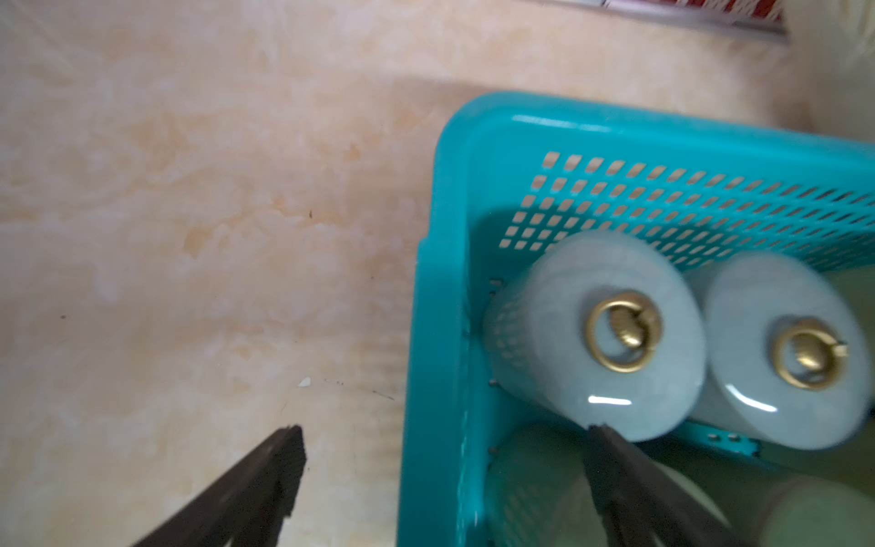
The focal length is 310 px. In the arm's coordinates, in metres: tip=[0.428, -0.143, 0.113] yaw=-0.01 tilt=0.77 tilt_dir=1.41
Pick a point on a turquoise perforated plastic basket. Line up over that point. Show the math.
Turquoise perforated plastic basket: at (548, 167)
Going straight down, the gripper lands at: (441, 443)
Gap right in the picture: about 0.055 m
Gap up in the picture: about 0.108 m
Picture right, in the arm's axes = (cos(yaw), sin(yaw)) = (cos(-0.01), sin(-0.01)) = (1.000, -0.010)
Picture up, in the arm's axes = (-sin(yaw), cos(yaw)) = (0.010, 1.000)
Move = gap right * picture right + gap up * picture up = 0.055 * (1.000, -0.010) + 0.108 * (0.010, 1.000) = (0.056, 0.107) m
Target = tip + move = (0.428, -0.143) + (0.056, 0.107) = (0.484, -0.036) m
Distance to move = sqrt(0.056^2 + 0.107^2) = 0.121 m
Lined up already (within 0.02 m)? 0.121 >= 0.02, so no
